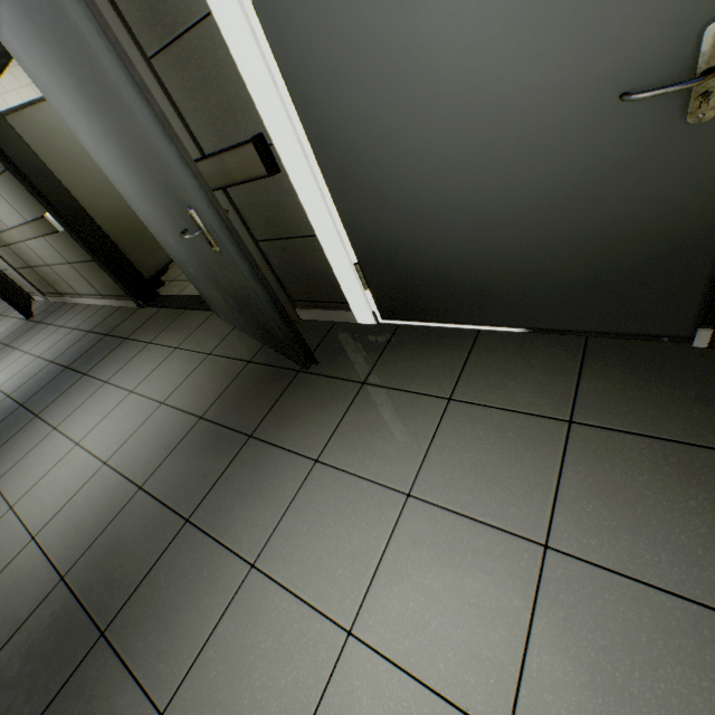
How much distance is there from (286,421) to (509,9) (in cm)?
186

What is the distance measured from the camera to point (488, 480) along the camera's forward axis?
138cm

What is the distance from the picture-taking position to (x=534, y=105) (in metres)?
1.14

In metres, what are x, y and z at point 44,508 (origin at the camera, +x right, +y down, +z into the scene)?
(-1.96, 0.95, 2.23)

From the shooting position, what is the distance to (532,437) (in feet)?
4.70

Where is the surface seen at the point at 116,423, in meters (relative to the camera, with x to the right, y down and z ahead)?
(-1.77, 0.49, 2.62)

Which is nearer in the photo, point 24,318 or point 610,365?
point 610,365

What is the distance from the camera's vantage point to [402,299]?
6.79ft

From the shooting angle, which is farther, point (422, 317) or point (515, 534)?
point (422, 317)

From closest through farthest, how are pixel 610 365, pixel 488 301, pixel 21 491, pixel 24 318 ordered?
pixel 610 365 < pixel 488 301 < pixel 21 491 < pixel 24 318

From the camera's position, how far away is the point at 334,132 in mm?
1527

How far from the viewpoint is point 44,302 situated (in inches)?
248

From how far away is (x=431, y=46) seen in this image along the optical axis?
1158 millimetres

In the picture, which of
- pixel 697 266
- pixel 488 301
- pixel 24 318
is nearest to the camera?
pixel 697 266

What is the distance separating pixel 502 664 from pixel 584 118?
5.36 feet

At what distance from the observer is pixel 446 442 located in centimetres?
155

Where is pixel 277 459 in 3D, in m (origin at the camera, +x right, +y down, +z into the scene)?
(-0.41, 0.52, 1.83)

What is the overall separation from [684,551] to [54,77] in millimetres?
3144

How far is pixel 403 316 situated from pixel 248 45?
4.71 ft

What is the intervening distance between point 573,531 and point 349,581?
788 millimetres

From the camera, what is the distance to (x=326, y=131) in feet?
5.06

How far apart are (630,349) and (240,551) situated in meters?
1.90
